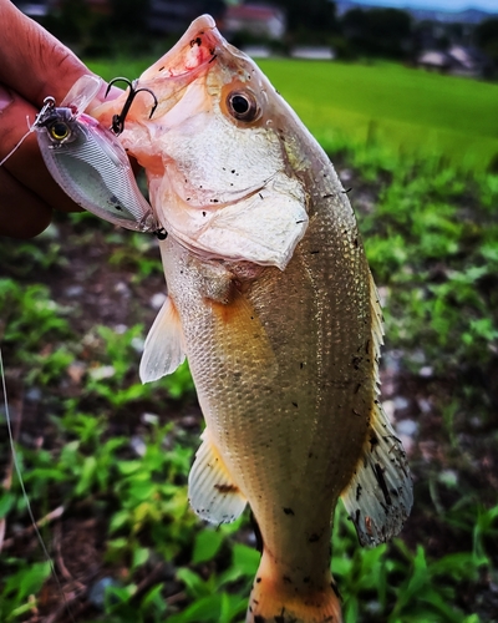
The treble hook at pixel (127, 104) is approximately 0.016 metres in width.
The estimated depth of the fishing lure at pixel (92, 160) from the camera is 0.266 metres.
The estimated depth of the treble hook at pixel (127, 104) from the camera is 0.271 metres.
